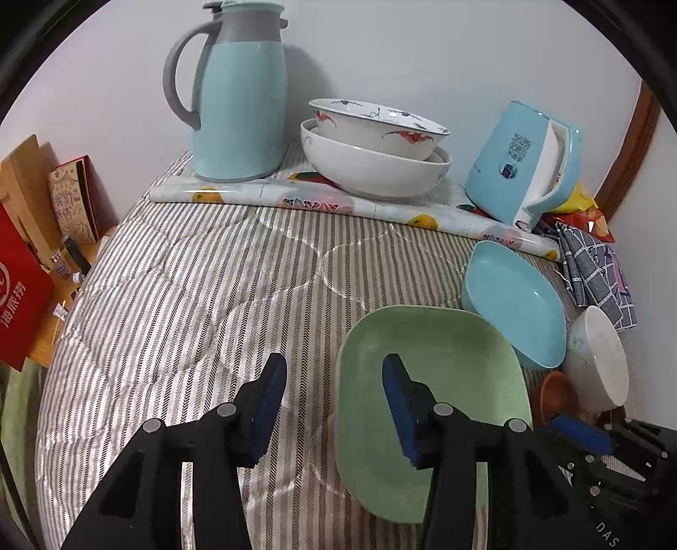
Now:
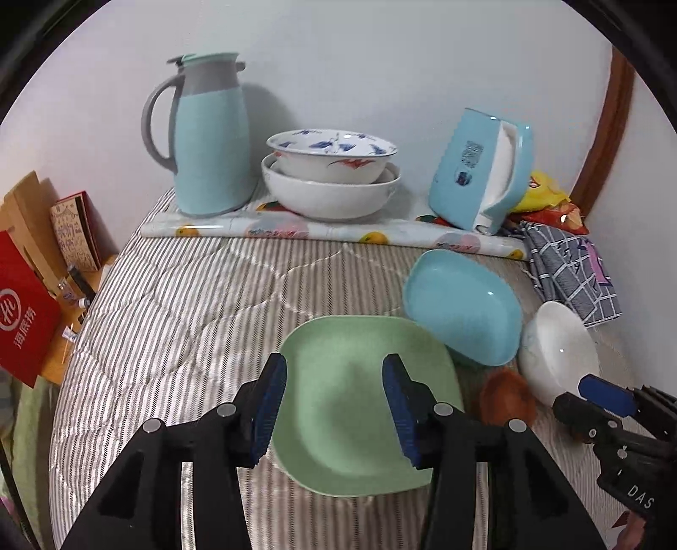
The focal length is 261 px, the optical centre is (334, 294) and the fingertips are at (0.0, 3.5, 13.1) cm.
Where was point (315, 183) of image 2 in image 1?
[369, 151]
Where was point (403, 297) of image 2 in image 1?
[458, 288]
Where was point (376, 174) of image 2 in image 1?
[425, 156]
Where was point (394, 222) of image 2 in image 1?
[439, 207]
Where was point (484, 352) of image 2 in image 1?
[538, 353]
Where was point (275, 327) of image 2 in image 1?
[322, 314]
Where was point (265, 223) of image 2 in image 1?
[302, 193]
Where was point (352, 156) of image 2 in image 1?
[411, 129]
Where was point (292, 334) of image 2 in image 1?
[343, 324]
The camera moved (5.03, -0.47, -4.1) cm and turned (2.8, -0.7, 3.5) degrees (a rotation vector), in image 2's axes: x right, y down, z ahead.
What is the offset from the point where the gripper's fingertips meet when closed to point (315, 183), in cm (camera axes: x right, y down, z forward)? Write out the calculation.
Same point in image 1: (369, 151)
Lens distortion: too large to triangulate
Depth ≈ 26.5 cm
Right of the camera ≈ -2.1 cm
Down from the camera ≈ -12.1 cm
From the fingertips = (right, down, depth) − fingertips = (-2.1, -12.1, 26.5) − (0.0, 3.5, 13.1) = (-2.1, -15.6, 13.4) cm
Between the fingers? no
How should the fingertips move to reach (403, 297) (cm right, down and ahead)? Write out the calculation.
Same point in image 1: (458, 288)
Lens distortion: too large to triangulate
Depth ≈ 24.8 cm
Right of the camera = (x − centre x) × depth ÷ focal length = (403 − 334) × 24.8 ÷ 261 = 6.6 cm
Down from the camera = (y − centre y) × depth ÷ focal length = (297 − 294) × 24.8 ÷ 261 = 0.3 cm
From the fingertips = (right, down, depth) − fingertips = (6.6, 0.3, 24.8) − (0.0, 3.5, 13.1) = (6.6, -3.2, 11.7) cm
Between the fingers? no
